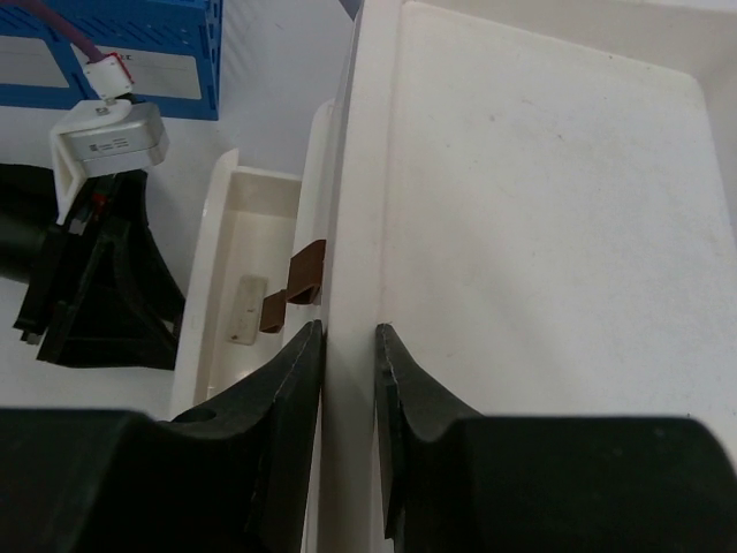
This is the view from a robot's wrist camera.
I'd like the distance from the camera to the box at pixel (553, 230). -> around 19.2cm
For my depth test, please say which of point (331, 301) and point (538, 58) is the farther object. -> point (538, 58)
distance from camera to point (612, 24)? -> around 20.8cm
In this picture, how far from the camera is point (6, 283)? -> around 34.2cm
Measured from the camera, is point (177, 356) farther than point (131, 136)? -> yes
What is the true 3D distance from point (538, 58) to the box at pixel (553, 230)? -> around 8.6cm
How far away does point (455, 409) sit from the point where this was shot? -> around 8.0cm
From point (331, 301), how far is point (6, 283)? -> around 33.3cm
